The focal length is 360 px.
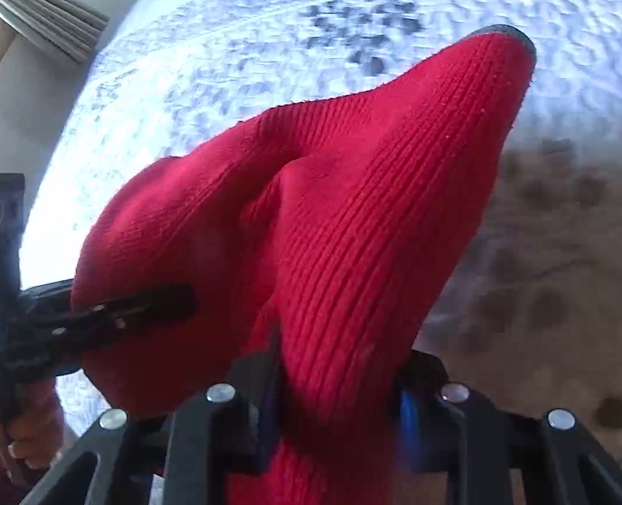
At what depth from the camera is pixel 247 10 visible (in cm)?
45.3

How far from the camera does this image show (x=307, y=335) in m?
0.094

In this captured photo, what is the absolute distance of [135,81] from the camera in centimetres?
58.0

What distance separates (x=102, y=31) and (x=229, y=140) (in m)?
1.436

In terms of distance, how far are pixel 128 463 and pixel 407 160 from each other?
0.110 metres

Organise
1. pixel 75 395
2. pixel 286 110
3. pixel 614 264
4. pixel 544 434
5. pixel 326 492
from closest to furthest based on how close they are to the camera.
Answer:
1. pixel 544 434
2. pixel 326 492
3. pixel 614 264
4. pixel 286 110
5. pixel 75 395

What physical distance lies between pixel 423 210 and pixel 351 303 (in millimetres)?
32

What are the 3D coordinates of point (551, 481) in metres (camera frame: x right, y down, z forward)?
(0.048, 0.048, 0.049)

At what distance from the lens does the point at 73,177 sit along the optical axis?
61.2 centimetres

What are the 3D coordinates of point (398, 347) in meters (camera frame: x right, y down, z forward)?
(0.023, 0.025, 0.090)

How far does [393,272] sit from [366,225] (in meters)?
0.016

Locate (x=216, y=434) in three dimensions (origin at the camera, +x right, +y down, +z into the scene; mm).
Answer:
(-21, 39, 68)

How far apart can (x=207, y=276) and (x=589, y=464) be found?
0.581 ft

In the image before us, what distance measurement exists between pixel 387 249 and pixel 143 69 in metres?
0.696

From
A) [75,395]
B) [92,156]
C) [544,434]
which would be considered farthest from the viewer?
[92,156]

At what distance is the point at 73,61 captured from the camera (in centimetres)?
105.7

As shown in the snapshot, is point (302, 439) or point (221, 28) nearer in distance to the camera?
point (302, 439)

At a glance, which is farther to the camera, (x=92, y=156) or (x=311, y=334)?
(x=92, y=156)

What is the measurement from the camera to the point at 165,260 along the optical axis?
0.577 ft

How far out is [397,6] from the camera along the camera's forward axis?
30.3 centimetres

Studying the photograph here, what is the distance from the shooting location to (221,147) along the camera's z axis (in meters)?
0.205

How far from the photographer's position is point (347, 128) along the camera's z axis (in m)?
0.185

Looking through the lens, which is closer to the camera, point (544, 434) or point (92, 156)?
point (544, 434)
